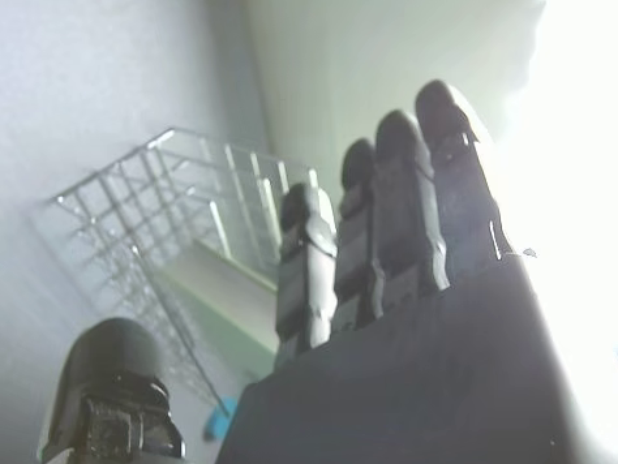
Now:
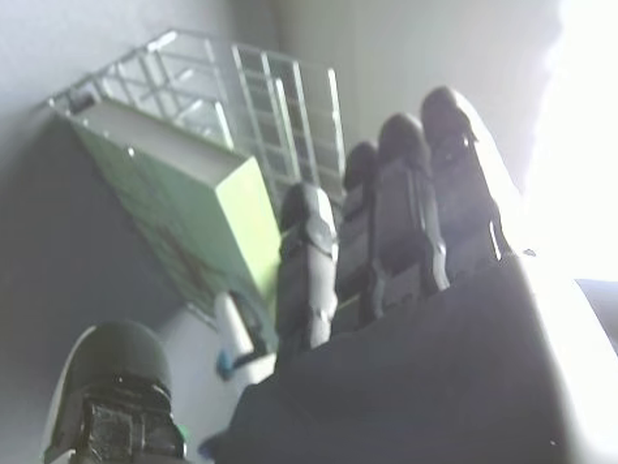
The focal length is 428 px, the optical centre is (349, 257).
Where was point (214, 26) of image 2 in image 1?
[209, 128]
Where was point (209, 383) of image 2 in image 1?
[198, 450]
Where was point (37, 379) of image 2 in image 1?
[31, 456]
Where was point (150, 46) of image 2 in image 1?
[150, 144]
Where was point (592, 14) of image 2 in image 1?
[542, 111]
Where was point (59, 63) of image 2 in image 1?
[68, 165]
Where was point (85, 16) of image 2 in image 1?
[93, 124]
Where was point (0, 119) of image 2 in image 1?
[12, 218]
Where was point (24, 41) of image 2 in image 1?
[37, 150]
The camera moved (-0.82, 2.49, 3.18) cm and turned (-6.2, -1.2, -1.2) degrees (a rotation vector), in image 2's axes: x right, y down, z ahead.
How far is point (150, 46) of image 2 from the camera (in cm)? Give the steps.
In image 1: (150, 144)
Lens distortion: small
With the camera's turn undone = (150, 144) rotated by (6.2, 1.2, 1.2) degrees = (157, 90)
Disparity in y = 90 − 46 = 44 px
Pixels from centre = 90 − 257 = -167 px
Depth = (focal length × move down − pixels from centre × move ahead) / disparity = (428 × 2.49 − (-167) × 3.18) / 44 = (1065.72 − (-531.06)) / 44 = 1596.78 / 44 = 36.3 cm
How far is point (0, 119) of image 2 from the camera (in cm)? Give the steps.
In image 1: (12, 218)
Lens distortion: small
With the camera's turn undone = (12, 218) rotated by (6.2, 1.2, 1.2) degrees = (22, 165)
Disparity in y = 165 − 119 = 46 px
Pixels from centre = 165 − 257 = -92 px
Depth = (focal length × move down − pixels from centre × move ahead) / disparity = (428 × 2.49 − (-92) × 3.18) / 46 = (1065.72 − (-292.56)) / 46 = 1358.28 / 46 = 29.5 cm
